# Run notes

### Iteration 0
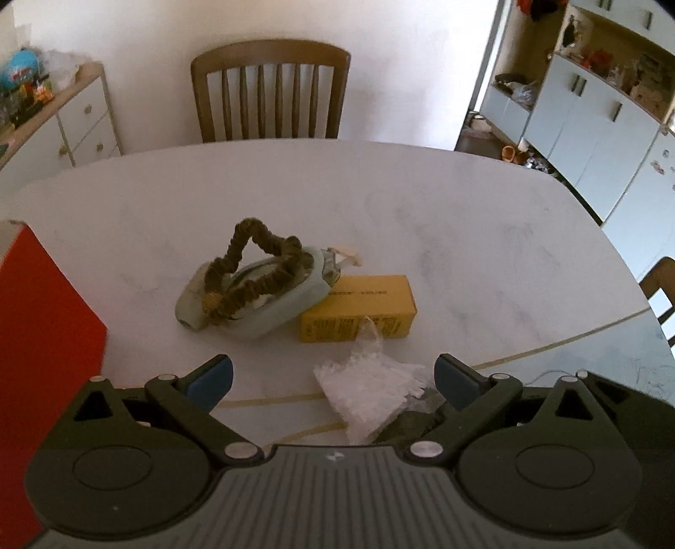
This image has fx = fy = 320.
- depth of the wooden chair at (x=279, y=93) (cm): 82.1

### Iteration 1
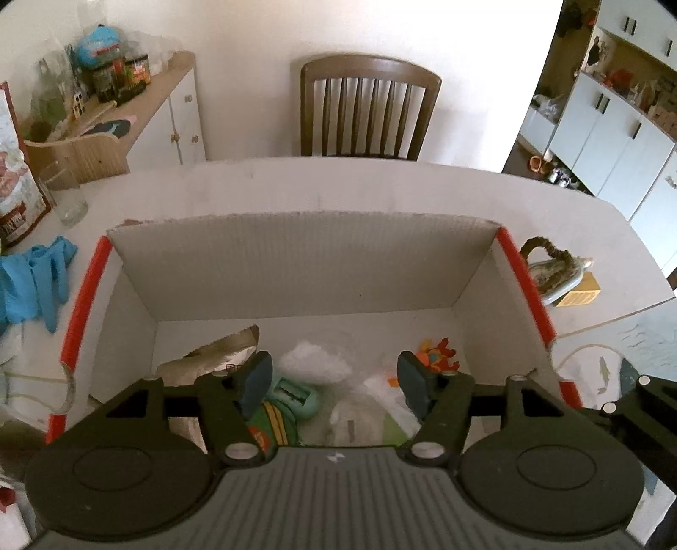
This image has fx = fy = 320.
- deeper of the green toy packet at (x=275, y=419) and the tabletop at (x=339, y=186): tabletop
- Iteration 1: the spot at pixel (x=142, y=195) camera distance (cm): 35.1

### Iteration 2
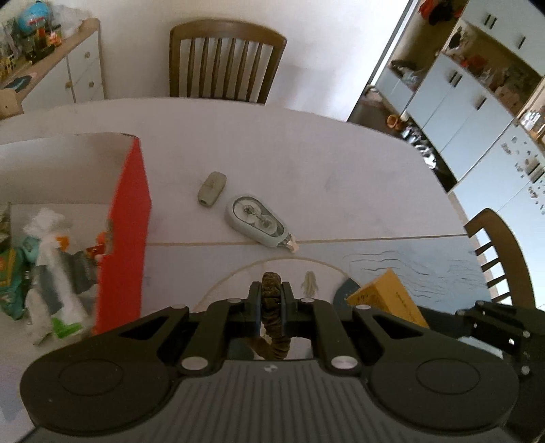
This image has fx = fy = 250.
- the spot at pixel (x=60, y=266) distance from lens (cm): 17.8
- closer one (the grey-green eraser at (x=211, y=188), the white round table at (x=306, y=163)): grey-green eraser
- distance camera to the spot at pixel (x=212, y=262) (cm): 27.6
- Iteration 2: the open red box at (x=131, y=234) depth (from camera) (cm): 20.5
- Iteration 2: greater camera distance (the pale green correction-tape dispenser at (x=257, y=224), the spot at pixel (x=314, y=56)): spot at pixel (x=314, y=56)
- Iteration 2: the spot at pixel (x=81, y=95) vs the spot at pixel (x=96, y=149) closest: spot at pixel (x=96, y=149)
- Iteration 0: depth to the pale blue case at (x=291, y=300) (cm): 16.7
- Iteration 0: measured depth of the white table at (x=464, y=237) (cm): 28.1
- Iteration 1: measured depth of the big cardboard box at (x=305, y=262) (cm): 21.8
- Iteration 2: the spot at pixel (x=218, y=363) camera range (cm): 6.1
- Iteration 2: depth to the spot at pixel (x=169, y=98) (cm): 41.1
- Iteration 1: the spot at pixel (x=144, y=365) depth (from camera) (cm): 20.9
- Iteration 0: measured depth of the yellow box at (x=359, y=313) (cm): 18.2
